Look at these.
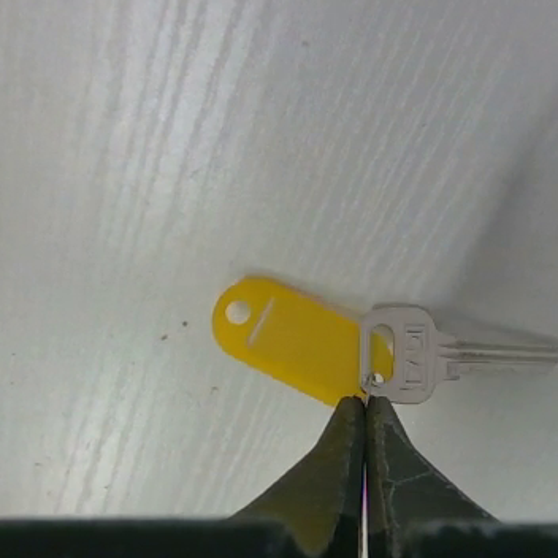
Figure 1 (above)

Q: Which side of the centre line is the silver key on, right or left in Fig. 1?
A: right
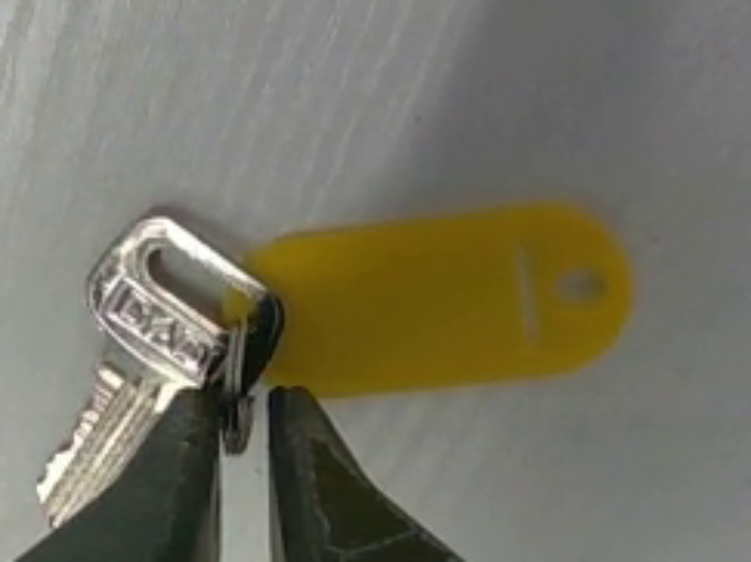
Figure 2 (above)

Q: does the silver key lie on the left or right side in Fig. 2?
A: left
